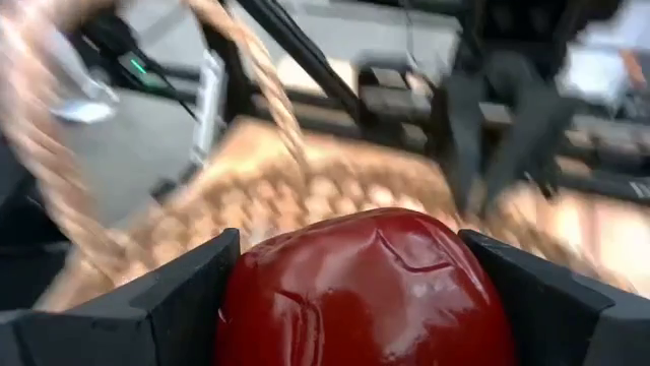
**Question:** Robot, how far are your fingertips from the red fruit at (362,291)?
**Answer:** around 3.6 centimetres

